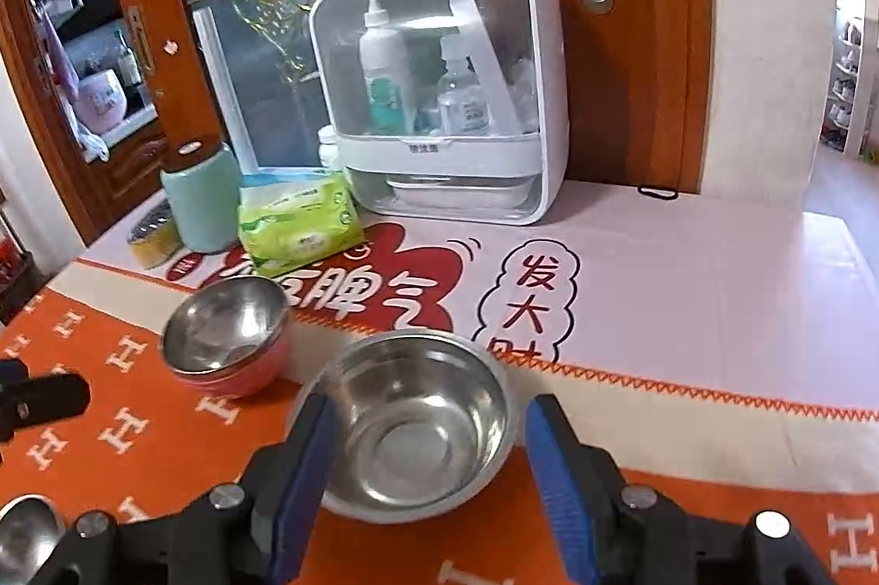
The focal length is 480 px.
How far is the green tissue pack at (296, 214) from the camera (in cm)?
54.2
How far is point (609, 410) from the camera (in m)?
0.326
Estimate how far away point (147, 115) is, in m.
1.423
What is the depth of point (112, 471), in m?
0.332
